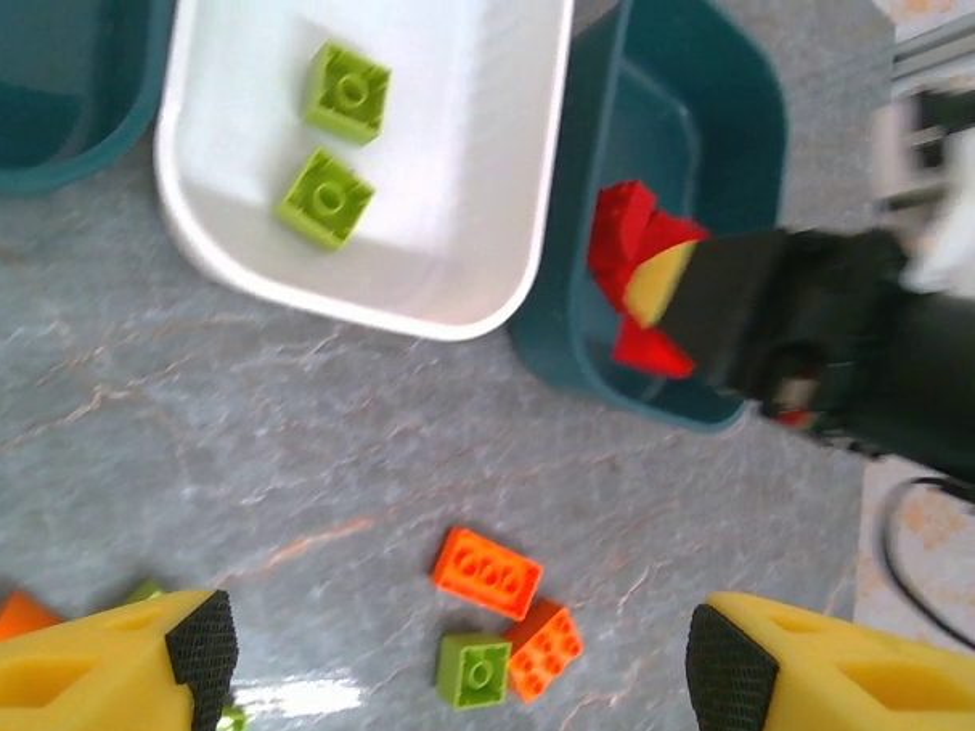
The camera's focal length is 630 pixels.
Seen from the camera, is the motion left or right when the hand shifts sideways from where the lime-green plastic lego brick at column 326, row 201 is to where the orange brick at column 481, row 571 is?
Right

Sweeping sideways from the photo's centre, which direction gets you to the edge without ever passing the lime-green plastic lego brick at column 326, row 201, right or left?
Right

